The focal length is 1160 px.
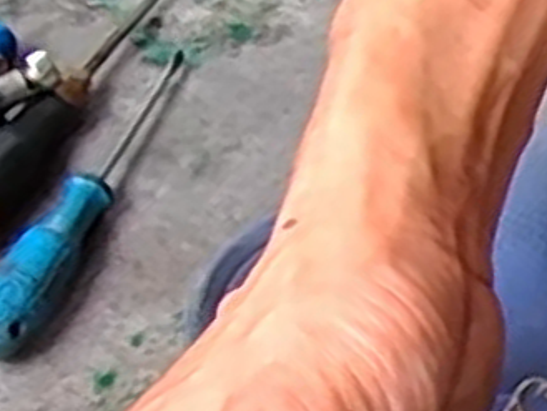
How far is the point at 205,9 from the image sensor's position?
0.627 meters

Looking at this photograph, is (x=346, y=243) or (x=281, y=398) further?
(x=346, y=243)

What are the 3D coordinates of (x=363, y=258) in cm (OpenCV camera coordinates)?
(1.8, 1.1, 24.0)

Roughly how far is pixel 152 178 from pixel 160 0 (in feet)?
0.452

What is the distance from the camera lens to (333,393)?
212 mm

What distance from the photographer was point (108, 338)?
46.9 cm

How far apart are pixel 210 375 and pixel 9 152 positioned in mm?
291

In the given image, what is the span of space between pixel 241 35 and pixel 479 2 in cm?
32.9

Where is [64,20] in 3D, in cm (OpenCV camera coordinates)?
(-11.2, -9.8, 62.2)

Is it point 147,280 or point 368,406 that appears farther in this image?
point 147,280

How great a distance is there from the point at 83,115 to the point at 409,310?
34.9 centimetres

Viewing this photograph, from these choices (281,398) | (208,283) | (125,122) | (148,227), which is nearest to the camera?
(281,398)

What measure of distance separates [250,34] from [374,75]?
34.6 cm

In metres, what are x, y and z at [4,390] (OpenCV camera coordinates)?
(-0.106, 0.072, 0.450)

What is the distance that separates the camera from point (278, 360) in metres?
0.219

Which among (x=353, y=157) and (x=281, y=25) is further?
(x=281, y=25)

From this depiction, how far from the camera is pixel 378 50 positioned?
27.2cm

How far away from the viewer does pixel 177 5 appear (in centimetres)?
62.6

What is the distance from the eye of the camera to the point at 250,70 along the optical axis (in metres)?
0.586

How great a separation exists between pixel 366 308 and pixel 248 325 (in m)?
0.024

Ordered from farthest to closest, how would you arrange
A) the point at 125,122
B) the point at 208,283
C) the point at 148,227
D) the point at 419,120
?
the point at 125,122, the point at 148,227, the point at 208,283, the point at 419,120

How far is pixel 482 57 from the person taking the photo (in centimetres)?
28.3

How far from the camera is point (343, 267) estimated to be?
0.781ft
